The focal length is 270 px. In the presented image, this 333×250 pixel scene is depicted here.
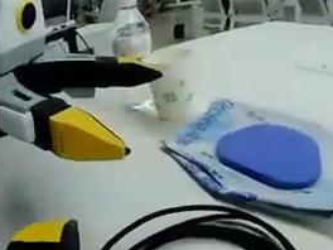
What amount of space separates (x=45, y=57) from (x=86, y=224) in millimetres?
155

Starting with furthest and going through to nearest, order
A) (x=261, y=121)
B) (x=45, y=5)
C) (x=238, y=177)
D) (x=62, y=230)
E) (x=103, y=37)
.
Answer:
(x=103, y=37) → (x=45, y=5) → (x=261, y=121) → (x=238, y=177) → (x=62, y=230)

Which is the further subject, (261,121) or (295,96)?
(295,96)

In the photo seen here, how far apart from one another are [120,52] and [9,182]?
238 millimetres

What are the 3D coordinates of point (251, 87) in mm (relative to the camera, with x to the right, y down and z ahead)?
(140, -61, 421)

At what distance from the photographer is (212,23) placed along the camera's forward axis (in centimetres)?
330.6

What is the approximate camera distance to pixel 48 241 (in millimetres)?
88

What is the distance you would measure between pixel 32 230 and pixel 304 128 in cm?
25.6

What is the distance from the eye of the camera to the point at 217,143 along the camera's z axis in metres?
0.273

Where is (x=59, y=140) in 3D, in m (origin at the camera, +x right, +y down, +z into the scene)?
(-0.061, 0.010, 0.143)

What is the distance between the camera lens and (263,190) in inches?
8.06

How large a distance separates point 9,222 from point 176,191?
177 millimetres

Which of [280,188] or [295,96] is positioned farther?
[295,96]

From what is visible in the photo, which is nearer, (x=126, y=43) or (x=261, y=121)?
(x=261, y=121)

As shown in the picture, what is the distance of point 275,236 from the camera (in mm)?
158

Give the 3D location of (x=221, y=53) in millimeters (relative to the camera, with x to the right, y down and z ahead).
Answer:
(139, -184, 663)

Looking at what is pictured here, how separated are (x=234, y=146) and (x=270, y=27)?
2.929 feet

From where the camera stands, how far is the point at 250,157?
0.240m

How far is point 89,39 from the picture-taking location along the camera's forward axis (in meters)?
1.851

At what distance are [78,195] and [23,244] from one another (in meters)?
0.175

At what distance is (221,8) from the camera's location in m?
3.070

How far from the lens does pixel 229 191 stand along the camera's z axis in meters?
0.212

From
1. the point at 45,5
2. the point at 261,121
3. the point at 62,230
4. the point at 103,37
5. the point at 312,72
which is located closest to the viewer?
the point at 62,230
